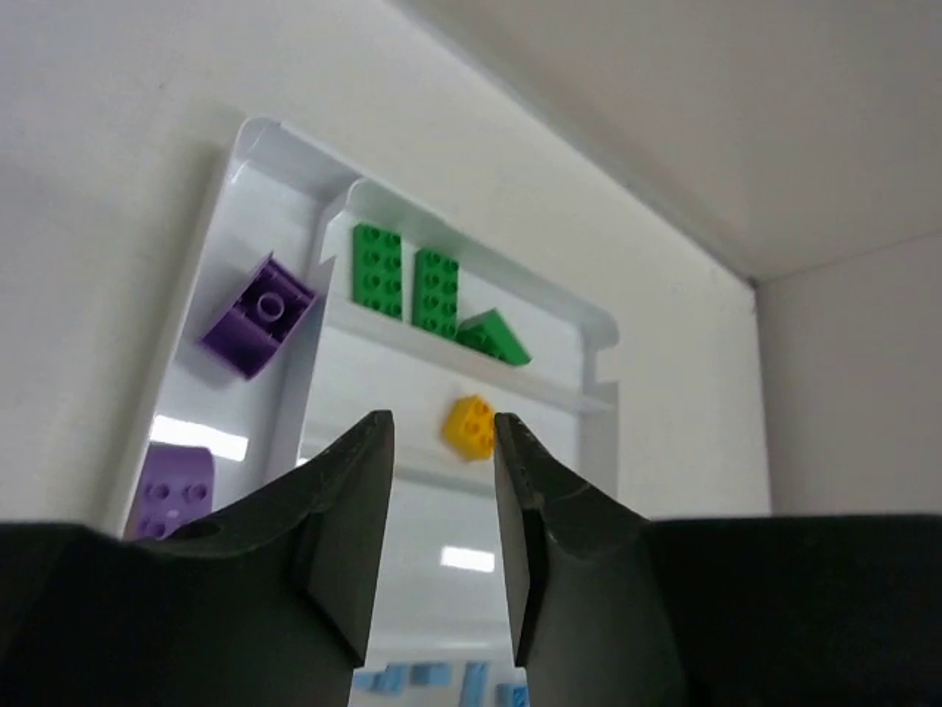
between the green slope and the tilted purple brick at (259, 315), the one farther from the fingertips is the green slope.
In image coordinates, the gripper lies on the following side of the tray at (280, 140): right.
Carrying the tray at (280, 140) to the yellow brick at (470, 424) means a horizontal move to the right in the frame.
